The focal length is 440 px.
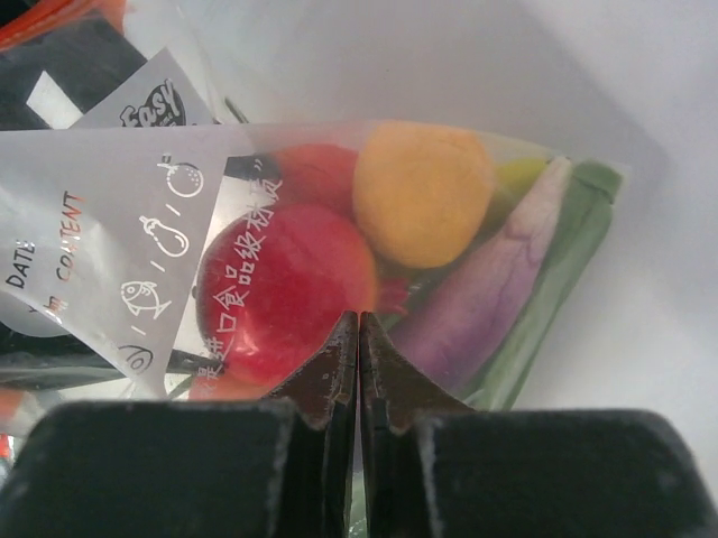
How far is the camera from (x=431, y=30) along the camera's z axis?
0.775 feet

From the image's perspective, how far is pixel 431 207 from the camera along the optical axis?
0.623ft

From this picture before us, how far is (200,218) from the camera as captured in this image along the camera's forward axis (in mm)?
147

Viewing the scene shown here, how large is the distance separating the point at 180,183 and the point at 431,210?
0.333ft

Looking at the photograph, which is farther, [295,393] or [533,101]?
[533,101]

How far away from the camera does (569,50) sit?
0.220 meters

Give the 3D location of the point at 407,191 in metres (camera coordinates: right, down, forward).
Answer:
(0.019, -0.034, 0.189)

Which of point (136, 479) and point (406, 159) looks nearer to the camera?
point (136, 479)

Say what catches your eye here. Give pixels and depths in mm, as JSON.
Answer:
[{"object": "yellow-orange ball", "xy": [426, 191], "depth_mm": 189}, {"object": "purple eggplant", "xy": [482, 304], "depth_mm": 194}, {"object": "red fruit", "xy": [286, 291], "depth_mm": 171}]

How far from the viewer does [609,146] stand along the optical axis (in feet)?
0.726

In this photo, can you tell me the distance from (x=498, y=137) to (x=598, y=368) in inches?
5.40

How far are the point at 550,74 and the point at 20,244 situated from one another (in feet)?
0.780

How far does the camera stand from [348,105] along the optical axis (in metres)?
0.255

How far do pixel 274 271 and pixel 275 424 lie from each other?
0.138 metres

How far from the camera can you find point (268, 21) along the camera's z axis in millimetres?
260

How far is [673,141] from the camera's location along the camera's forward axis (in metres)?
0.213

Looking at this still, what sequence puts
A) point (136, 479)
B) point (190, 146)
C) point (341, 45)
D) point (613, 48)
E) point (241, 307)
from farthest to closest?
1. point (341, 45)
2. point (613, 48)
3. point (241, 307)
4. point (190, 146)
5. point (136, 479)

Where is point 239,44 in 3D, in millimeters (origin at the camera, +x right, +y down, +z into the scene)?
(-76, -138, 267)
